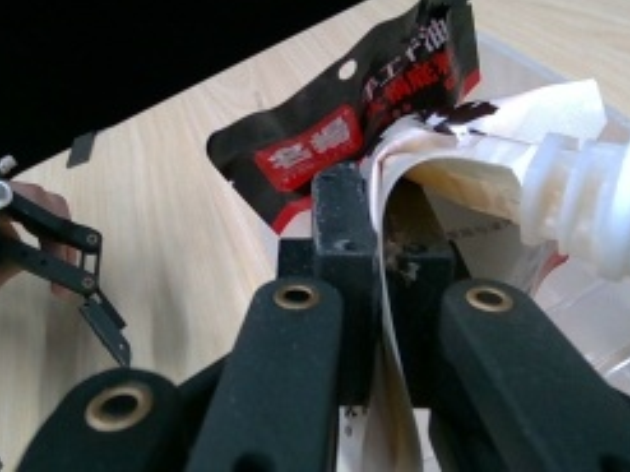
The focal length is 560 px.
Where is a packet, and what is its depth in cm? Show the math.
Location: (406, 72)
Endpoints: (238, 189), (469, 18)
Span in pixels = sqrt((469 - 238)^2 + (189 - 18)^2) = 287 px
Actual span ≈ 11.4 cm
Distance from the camera = focal length * actual span / span in pixels = 560 * 11.4 / 287 = 22.2 cm
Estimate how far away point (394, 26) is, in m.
0.20
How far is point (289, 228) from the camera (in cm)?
23.9
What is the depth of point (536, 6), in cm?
44.4
